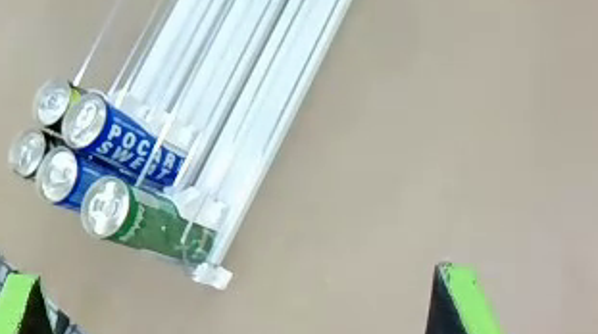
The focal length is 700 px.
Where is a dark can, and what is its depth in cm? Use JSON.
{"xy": [97, 129], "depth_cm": 60.1}
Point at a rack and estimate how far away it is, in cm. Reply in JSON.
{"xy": [218, 71], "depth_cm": 73.5}
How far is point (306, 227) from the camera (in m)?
0.617
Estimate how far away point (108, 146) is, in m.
0.615
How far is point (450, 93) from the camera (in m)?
0.597
